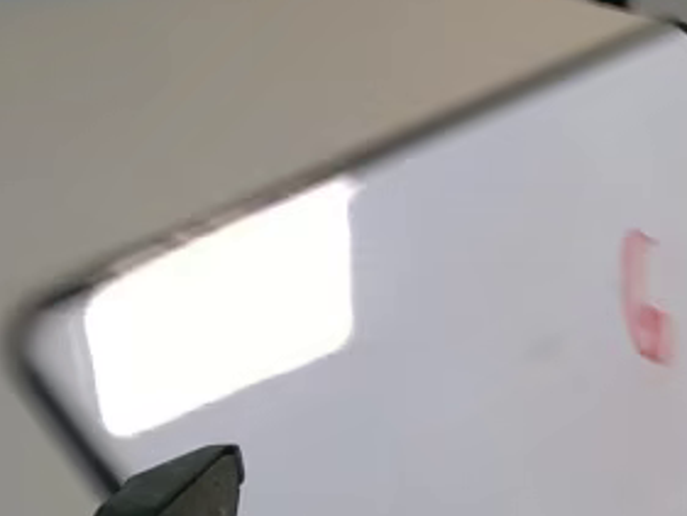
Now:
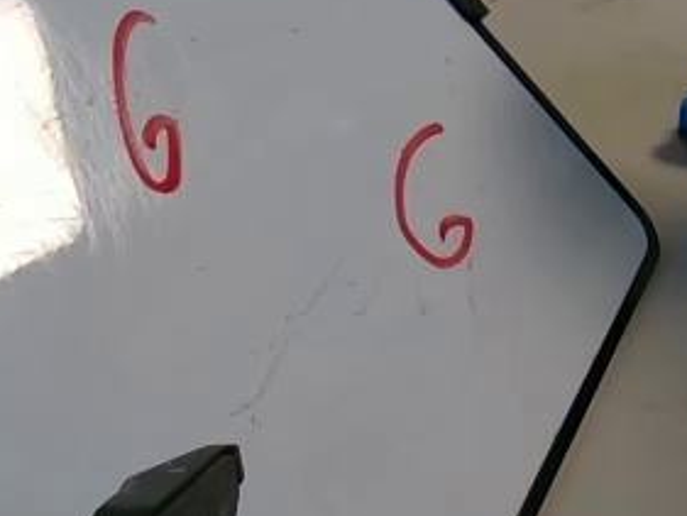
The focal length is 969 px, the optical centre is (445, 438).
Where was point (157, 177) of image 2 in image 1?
[648, 349]
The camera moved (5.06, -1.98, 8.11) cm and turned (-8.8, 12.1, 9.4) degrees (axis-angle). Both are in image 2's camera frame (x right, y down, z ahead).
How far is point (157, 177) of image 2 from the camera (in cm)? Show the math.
In image 1: (648, 349)
Lens distortion: small
Corrected for the turn = (648, 349) rotated by (8.8, -12.1, -9.4) degrees = (414, 183)
Disparity in x = 414 - 157 = 257 px
Pixels from centre = 414 - 445 = -31 px
Depth = (focal length * move right - pixels from centre * move ahead) / disparity = (969 * 5.06 - (-31) * 8.11) / 257 = (4903.14 - (-251.41)) / 257 = 5154.55 / 257 = 20.1 cm
